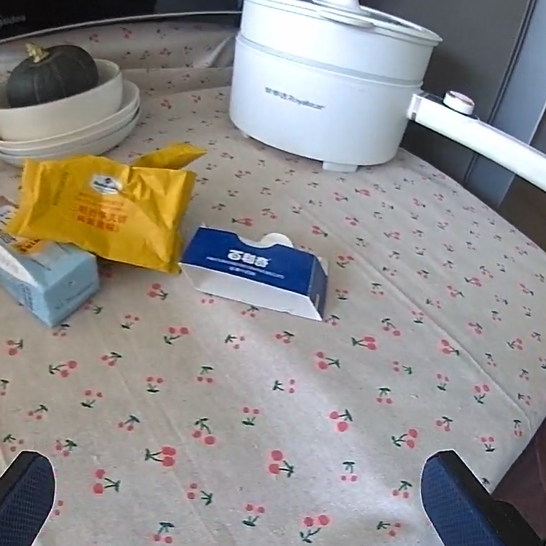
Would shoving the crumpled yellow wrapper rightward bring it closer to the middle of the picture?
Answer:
yes
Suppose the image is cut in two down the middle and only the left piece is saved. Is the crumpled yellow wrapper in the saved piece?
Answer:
yes
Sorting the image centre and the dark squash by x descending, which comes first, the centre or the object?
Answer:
the centre
